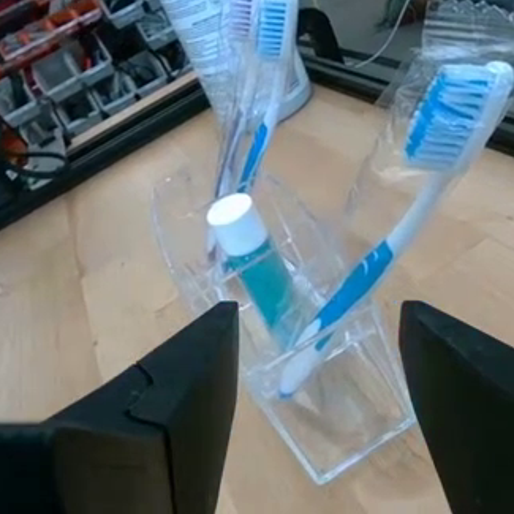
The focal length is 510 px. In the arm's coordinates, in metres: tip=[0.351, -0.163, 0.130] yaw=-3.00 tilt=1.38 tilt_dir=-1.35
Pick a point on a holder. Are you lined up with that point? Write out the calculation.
Holder: at (347, 413)
Going straight down, the gripper lands: below the image
Gap right in the image: about -0.024 m
Gap up in the image: about 0.073 m
Image right, in the arm's axes = (cos(yaw), sin(yaw)) = (cos(-3.00), sin(-3.00)) = (-0.990, -0.141)
Image up, in the arm's axes = (-sin(yaw), cos(yaw)) = (0.141, -0.990)
Move = gap right * image right + gap up * image up = -0.024 * (-0.990, -0.141) + 0.073 * (0.141, -0.990) = (0.034, -0.069) m
New position = tip + move = (0.351, -0.163) + (0.034, -0.069) = (0.385, -0.232) m
Length of the move = sqrt(0.034^2 + (-0.069)^2) = 0.077 m
Lined up (within 0.02 m)? 0.077 >= 0.02, so no
